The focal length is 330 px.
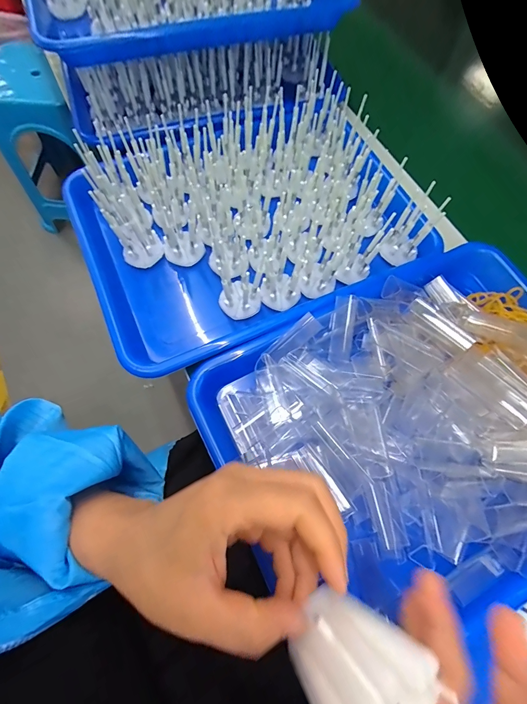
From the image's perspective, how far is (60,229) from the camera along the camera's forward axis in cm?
130.4

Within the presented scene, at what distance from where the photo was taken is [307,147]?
14.52 inches

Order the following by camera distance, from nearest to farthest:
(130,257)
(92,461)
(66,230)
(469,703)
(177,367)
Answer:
(469,703), (92,461), (177,367), (130,257), (66,230)

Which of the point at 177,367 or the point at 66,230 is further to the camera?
the point at 66,230

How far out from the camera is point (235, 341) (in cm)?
27.7

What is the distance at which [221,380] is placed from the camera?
0.917 feet

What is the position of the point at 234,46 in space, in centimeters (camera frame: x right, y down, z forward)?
(-3.3, -33.8, 35.9)

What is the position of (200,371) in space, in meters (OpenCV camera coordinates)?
(-0.051, 0.016, 0.267)

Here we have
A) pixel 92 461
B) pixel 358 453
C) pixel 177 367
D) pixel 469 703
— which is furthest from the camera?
pixel 177 367

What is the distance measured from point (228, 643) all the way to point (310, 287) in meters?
0.266

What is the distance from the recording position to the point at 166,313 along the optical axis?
319 mm

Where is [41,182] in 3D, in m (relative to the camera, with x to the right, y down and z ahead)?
(-0.929, -0.707, 1.360)

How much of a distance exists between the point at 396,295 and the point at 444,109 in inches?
55.20

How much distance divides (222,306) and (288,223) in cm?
12.6

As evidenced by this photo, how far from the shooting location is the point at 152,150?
1.022ft

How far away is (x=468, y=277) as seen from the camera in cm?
32.6

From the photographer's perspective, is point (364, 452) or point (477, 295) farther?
point (477, 295)

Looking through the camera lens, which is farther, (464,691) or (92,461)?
(92,461)

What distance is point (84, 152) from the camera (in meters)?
0.304

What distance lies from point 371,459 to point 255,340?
130mm

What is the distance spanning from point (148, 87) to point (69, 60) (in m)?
0.081

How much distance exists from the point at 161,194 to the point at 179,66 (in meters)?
0.155

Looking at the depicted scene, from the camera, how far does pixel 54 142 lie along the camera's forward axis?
46.35 inches
